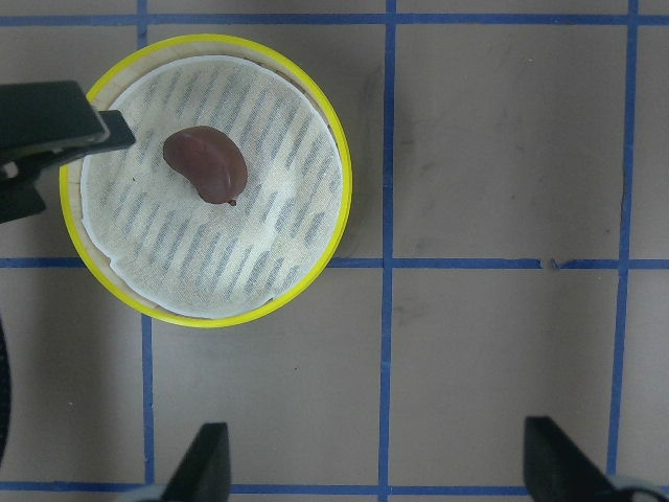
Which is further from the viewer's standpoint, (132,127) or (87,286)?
(87,286)

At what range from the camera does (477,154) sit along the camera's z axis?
0.478 meters

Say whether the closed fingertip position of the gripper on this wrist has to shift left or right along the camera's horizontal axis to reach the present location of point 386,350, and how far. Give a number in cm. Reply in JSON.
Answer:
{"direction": "right", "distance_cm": 3.6}

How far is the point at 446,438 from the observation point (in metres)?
0.501

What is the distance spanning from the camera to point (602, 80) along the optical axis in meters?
0.472

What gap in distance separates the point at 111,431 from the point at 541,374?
0.449 m

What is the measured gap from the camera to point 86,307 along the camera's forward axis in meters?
0.491

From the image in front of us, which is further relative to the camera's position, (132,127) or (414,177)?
(414,177)

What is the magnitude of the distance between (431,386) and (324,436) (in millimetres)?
122

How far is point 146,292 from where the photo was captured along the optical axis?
0.389m

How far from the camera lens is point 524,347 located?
0.493 meters

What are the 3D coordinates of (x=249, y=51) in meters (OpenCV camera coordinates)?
(-0.070, -0.151, 0.372)

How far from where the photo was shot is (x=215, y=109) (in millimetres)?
392

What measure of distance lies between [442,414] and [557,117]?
0.320 m

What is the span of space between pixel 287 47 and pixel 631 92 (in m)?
0.340

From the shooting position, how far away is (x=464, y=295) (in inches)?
19.26

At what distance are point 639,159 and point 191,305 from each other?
0.447m

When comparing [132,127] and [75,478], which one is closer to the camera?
[132,127]

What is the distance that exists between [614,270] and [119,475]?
0.552 meters

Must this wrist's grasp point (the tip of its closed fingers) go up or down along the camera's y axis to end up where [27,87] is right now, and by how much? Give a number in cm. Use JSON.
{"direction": "up", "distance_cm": 14.2}

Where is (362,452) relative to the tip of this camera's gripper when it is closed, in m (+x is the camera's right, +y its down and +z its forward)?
(0.011, 0.153, 0.343)

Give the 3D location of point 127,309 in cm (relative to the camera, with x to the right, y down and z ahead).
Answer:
(-21.7, 6.2, 49.1)

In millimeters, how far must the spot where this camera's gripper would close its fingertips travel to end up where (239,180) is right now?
259

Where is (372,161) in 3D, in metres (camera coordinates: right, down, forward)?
(0.031, -0.085, 0.479)

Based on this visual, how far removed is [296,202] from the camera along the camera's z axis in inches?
15.61
